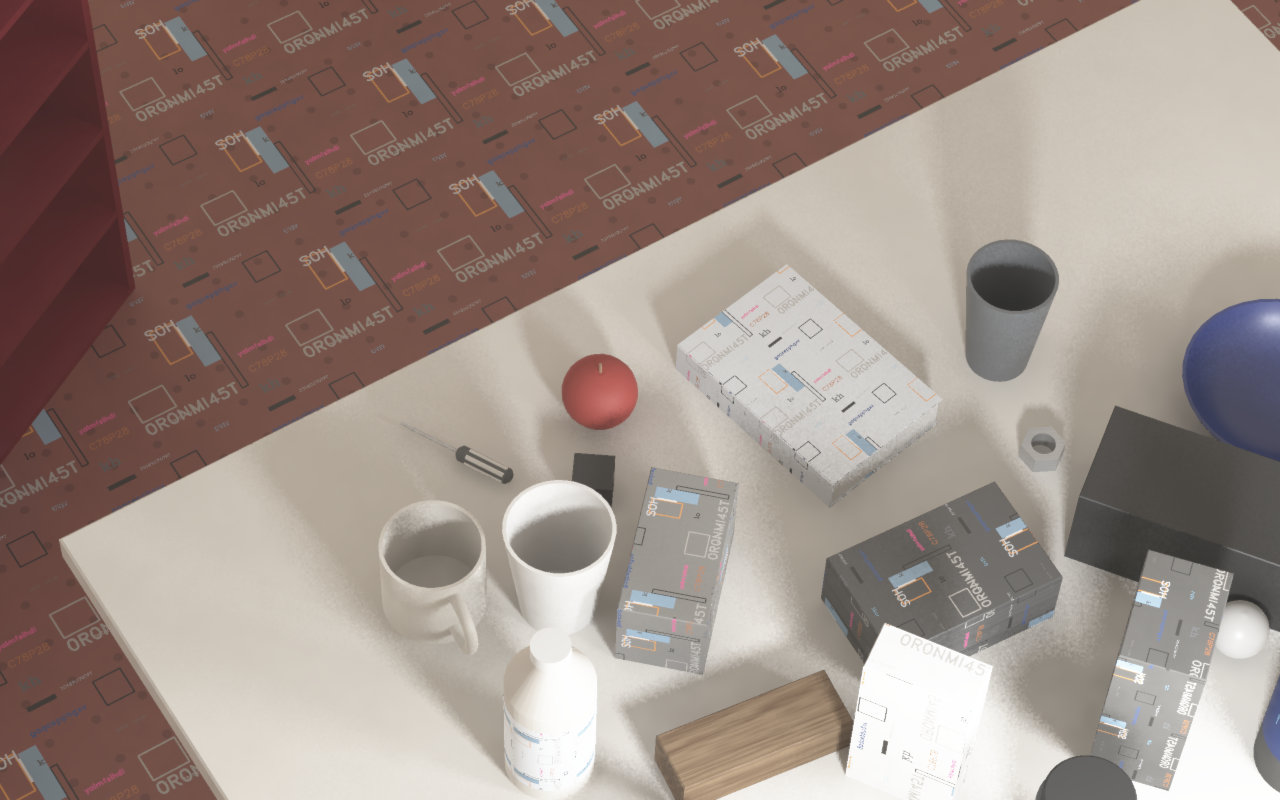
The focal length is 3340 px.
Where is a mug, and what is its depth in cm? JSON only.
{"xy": [434, 573], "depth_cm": 263.9}
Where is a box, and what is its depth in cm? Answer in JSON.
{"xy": [676, 571], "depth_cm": 256.2}
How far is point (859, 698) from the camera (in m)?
2.451
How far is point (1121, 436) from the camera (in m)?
2.627
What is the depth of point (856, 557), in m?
2.590
